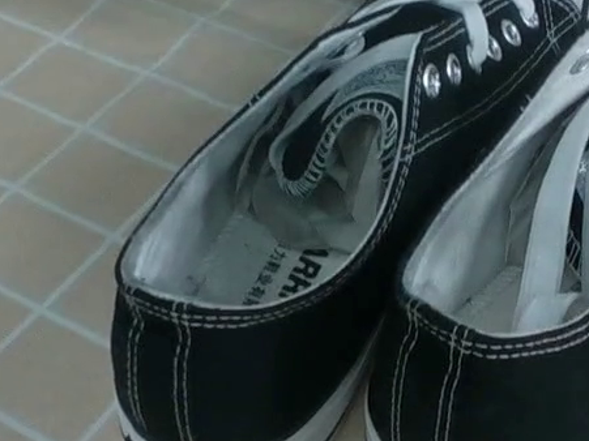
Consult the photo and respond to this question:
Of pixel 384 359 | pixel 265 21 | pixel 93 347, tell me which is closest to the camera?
pixel 384 359

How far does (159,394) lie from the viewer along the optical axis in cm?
31.4

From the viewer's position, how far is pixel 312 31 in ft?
1.67

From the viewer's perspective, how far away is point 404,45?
347 millimetres

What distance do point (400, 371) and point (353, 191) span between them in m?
0.07

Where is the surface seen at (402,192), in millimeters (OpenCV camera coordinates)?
(29, -8, 320)

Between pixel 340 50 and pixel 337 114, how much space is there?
1.29 inches

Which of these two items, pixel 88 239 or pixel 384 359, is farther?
pixel 88 239

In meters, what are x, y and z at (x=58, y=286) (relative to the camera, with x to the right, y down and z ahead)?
(-0.083, 0.023, 0.412)

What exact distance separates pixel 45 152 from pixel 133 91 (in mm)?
47

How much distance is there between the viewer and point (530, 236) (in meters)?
0.33

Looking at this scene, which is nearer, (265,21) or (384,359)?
(384,359)

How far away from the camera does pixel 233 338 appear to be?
30.1cm

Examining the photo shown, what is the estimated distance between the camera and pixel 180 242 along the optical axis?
1.094 feet

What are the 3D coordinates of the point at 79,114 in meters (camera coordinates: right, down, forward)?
(-0.087, -0.043, 0.478)

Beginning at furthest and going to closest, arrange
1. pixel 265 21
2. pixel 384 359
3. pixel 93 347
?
pixel 265 21, pixel 93 347, pixel 384 359

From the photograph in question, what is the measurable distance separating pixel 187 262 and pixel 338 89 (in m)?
0.07

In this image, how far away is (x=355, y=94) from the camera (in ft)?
1.10

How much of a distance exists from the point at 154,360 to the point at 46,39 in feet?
0.81

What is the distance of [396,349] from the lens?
0.29 metres

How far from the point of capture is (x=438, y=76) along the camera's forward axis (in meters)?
0.34

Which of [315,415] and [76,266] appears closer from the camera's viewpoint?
[315,415]

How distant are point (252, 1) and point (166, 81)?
0.209 ft
